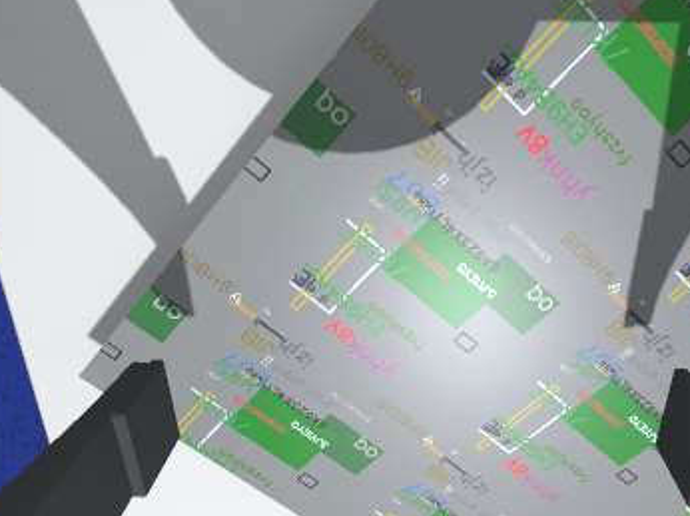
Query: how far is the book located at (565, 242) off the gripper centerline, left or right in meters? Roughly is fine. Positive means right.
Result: 0.03
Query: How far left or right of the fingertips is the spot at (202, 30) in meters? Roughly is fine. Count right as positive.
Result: -0.04
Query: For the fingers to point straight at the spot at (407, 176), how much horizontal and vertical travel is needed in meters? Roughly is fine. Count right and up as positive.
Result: [0.00, 0.04]
